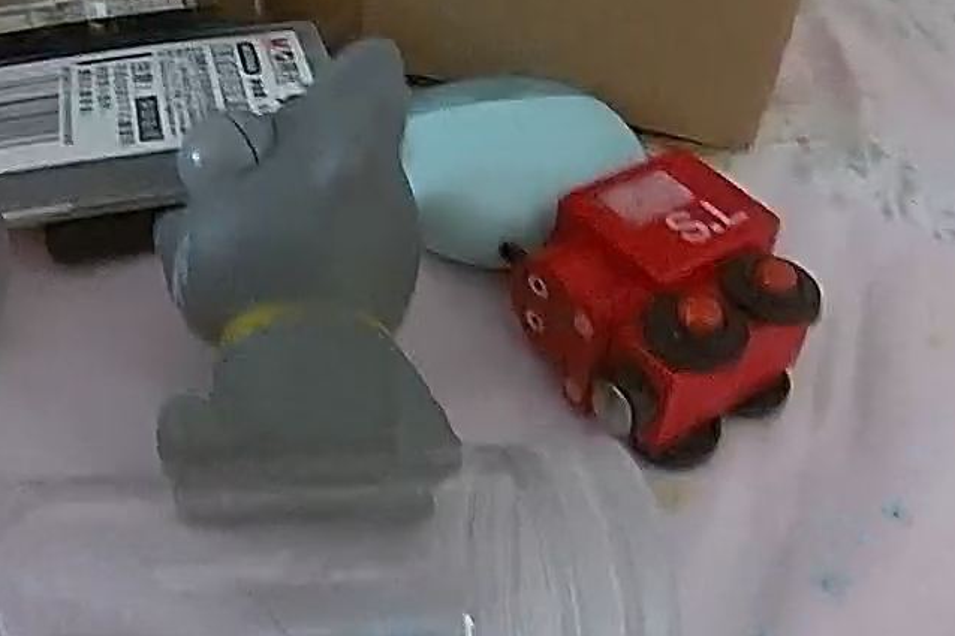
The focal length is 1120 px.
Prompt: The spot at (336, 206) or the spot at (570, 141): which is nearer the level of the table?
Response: The spot at (570, 141).

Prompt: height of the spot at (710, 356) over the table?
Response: Approx. 1.0 in.

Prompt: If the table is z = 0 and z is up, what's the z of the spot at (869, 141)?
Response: Approx. 0.0 in.

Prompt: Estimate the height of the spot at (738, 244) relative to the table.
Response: Approx. 1.0 in.

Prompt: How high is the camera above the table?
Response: Approx. 6.1 in.

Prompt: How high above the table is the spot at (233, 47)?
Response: Approx. 0.7 in.

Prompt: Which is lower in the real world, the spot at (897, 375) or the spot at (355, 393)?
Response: The spot at (897, 375).

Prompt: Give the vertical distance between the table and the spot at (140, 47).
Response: Approx. 0.7 in.

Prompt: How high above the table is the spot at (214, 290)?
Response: Approx. 1.3 in.

